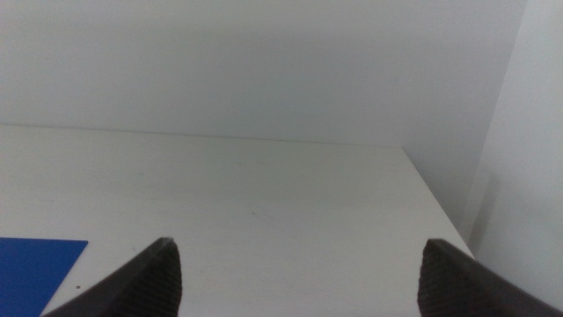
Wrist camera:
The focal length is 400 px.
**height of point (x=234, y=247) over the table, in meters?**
0.00

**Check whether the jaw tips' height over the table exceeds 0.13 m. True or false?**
True.

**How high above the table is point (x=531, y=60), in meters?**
0.16

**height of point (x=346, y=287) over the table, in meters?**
0.00

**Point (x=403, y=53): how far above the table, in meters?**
0.16

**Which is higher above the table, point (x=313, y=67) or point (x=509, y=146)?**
point (x=313, y=67)

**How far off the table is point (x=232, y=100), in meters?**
0.07

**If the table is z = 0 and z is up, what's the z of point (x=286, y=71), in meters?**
0.12

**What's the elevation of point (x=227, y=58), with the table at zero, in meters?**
0.13

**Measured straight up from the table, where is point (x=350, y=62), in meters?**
0.14

